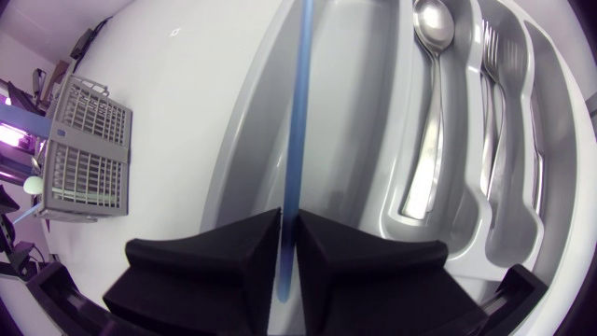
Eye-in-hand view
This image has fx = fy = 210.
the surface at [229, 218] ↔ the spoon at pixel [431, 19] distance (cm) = 22.7
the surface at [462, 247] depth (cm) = 7.5
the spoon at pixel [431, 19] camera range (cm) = 12.6
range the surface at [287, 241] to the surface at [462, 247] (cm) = 9.1
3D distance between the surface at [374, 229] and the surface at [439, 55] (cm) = 15.9
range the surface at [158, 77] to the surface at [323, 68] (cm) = 21.7
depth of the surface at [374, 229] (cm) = 8.8
